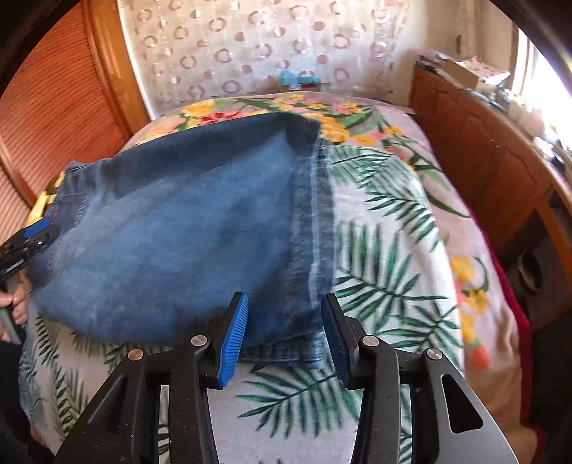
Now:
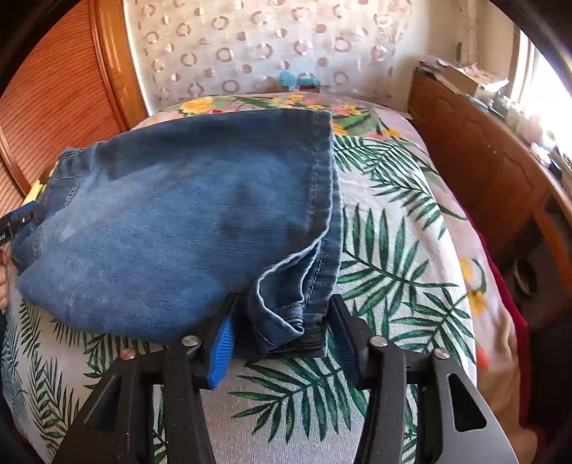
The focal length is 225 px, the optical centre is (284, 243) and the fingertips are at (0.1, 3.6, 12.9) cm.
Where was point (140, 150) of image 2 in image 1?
[141, 167]
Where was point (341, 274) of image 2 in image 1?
[335, 289]
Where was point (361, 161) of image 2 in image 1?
[357, 173]
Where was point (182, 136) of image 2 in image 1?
[179, 150]
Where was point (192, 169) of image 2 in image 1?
[189, 182]
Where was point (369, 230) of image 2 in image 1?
[362, 246]
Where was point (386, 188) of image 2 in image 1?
[381, 201]
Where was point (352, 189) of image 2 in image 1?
[347, 204]
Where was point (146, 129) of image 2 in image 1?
[145, 145]
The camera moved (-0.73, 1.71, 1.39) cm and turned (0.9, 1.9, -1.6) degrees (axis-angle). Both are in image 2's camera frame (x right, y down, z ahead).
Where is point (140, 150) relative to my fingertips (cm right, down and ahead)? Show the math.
Same point in image 1: (141, 167)
Lens distortion: too large to triangulate
Depth ≈ 18.7 cm
Right of the camera ≈ -15.2 cm
Down from the camera ≈ -10.0 cm
From the fingertips = (right, down, depth) - fingertips = (-15.2, -10.0, 18.7) - (0.1, 3.6, 12.9) = (-15.3, -13.6, 5.8) cm
Between the fingers? no
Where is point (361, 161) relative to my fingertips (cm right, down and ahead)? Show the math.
Same point in image 1: (357, 173)
Lens distortion: too large to triangulate
Depth ≈ 22.1 cm
Right of the camera ≈ 8.5 cm
Down from the camera ≈ -9.0 cm
From the fingertips = (right, down, depth) - fingertips = (8.5, -9.0, 22.1) - (0.1, 3.6, 12.9) = (8.4, -12.6, 9.2) cm
Between the fingers? no
